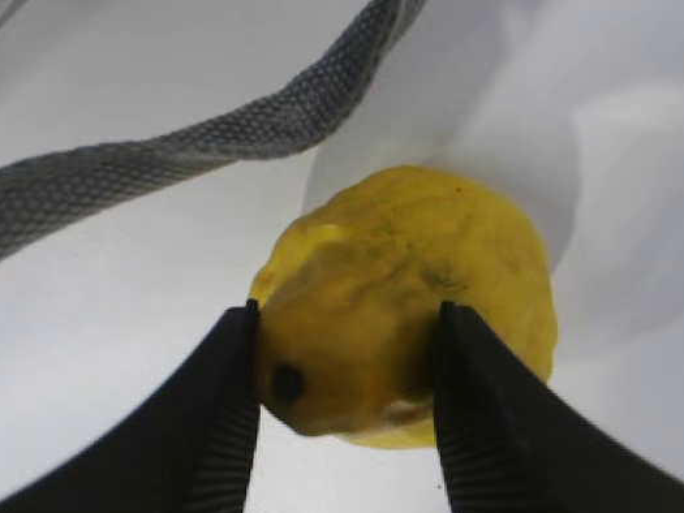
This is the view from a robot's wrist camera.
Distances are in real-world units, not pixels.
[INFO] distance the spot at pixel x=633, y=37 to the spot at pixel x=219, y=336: 0.135 m
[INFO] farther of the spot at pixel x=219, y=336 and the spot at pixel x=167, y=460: the spot at pixel x=219, y=336
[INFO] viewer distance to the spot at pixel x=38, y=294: 0.221 m
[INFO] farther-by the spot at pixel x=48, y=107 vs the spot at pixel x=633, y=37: 0.038 m
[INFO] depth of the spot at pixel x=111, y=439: 0.078 m
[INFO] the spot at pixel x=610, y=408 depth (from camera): 0.192 m
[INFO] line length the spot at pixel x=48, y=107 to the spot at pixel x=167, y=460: 0.165 m
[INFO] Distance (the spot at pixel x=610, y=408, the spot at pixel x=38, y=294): 0.187 m
